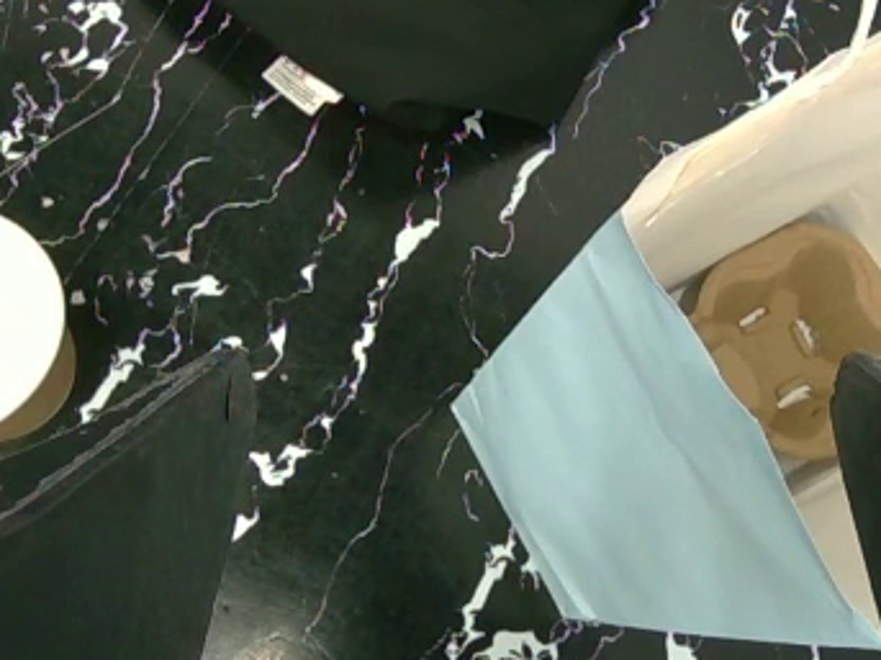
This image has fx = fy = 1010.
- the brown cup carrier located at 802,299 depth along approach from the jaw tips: 23.2 centimeters.
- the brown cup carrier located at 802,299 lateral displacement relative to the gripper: 13.2 centimeters to the right.
